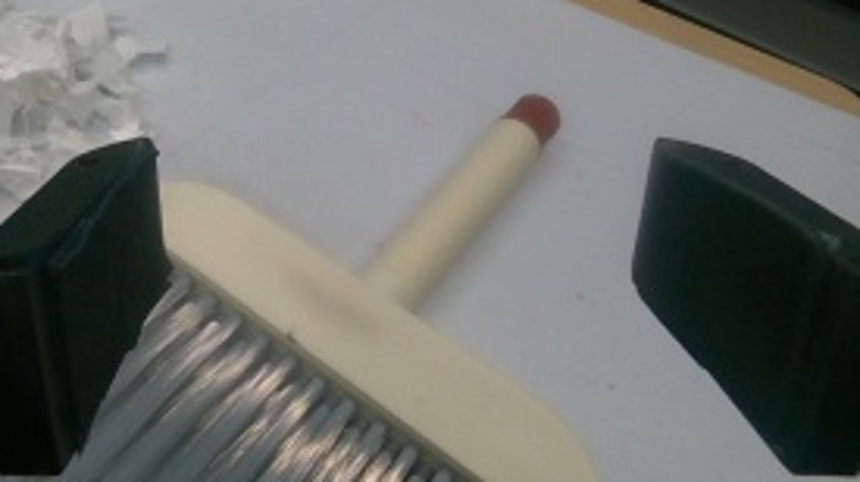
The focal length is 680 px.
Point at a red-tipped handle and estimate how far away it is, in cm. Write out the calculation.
Location: (467, 198)
Endpoints: (446, 179), (488, 217)
Size in the image = √((488 − 446)² + (217 − 179)²) = 57 px
Physical size ≈ 2.2 cm
Depth = focal length × physical size ÷ size in the image = 680 × 2.2 ÷ 57 = 26.2 cm
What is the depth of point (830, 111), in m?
0.38
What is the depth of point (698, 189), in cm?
8.7
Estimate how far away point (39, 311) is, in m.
0.07
